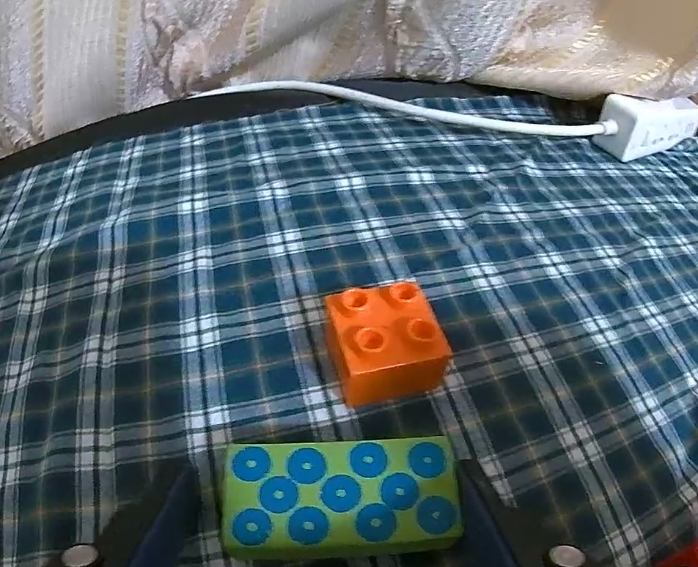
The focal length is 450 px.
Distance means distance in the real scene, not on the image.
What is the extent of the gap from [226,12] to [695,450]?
13.41 inches

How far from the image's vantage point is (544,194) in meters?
0.233

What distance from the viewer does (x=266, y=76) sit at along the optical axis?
303 mm

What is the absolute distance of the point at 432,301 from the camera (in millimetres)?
170

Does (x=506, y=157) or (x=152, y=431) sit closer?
(x=152, y=431)

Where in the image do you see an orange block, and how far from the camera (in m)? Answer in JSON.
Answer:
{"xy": [386, 341], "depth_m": 0.126}

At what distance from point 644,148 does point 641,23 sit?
10.9 cm

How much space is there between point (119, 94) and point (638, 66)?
380mm

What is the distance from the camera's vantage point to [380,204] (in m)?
0.213

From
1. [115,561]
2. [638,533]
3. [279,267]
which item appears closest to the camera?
[115,561]

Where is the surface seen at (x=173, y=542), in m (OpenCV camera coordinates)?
(-0.040, 0.058, 0.084)

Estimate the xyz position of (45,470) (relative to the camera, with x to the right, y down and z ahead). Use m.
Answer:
(-0.096, 0.056, 0.110)

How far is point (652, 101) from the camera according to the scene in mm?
278

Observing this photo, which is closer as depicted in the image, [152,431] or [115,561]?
[115,561]

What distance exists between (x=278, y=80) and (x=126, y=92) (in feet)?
0.362

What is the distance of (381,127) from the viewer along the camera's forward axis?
0.905 feet

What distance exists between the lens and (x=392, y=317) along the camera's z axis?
138mm

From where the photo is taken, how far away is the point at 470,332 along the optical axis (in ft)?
0.524
